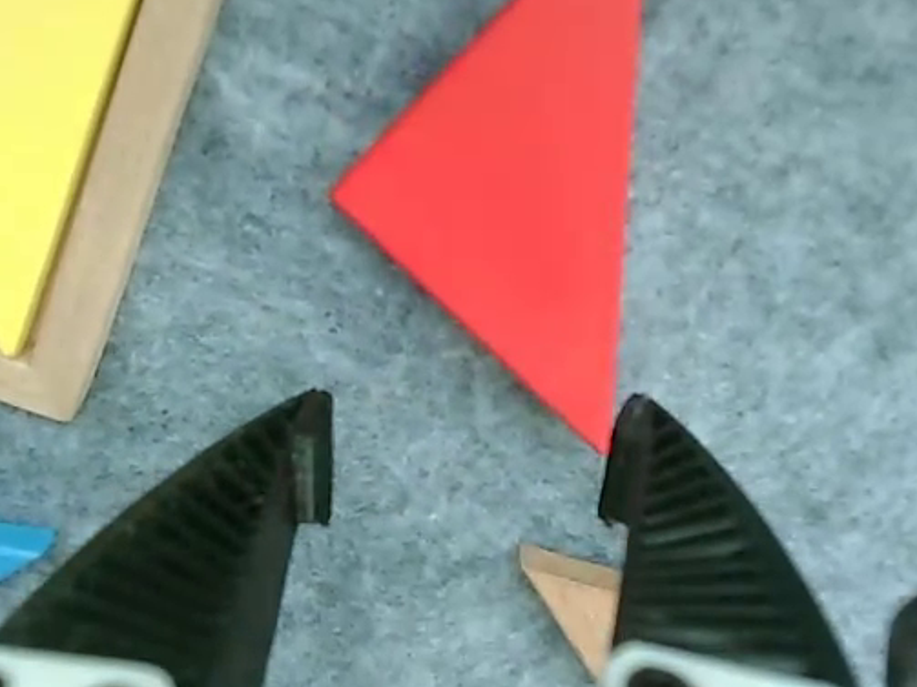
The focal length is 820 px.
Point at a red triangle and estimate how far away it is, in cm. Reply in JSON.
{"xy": [493, 192], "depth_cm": 13.4}
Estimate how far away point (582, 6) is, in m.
0.124
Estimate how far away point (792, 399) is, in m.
0.158
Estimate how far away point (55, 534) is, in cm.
17.7
